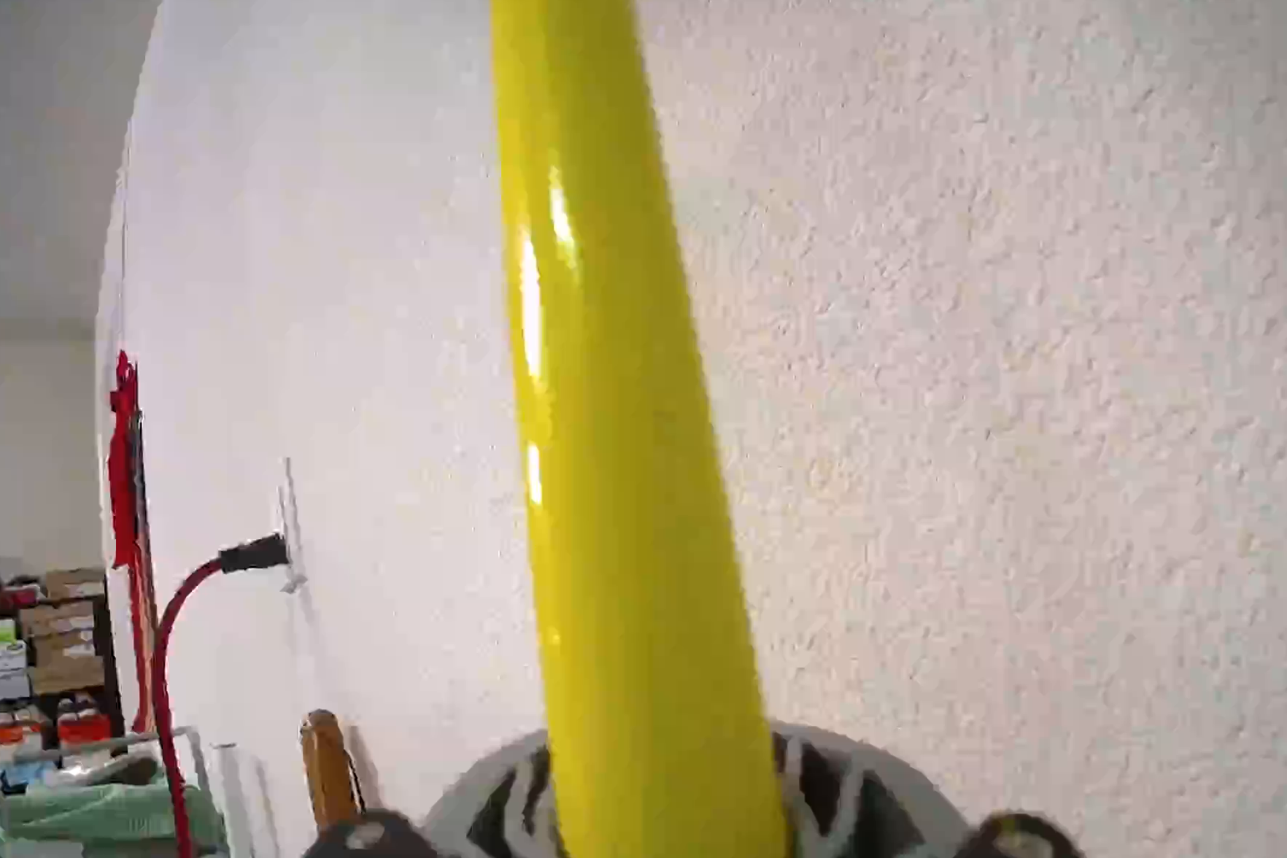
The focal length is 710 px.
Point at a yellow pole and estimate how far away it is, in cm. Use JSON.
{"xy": [670, 810], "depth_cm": 7.5}
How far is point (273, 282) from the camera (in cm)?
66.2
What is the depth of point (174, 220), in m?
1.145
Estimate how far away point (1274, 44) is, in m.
0.133
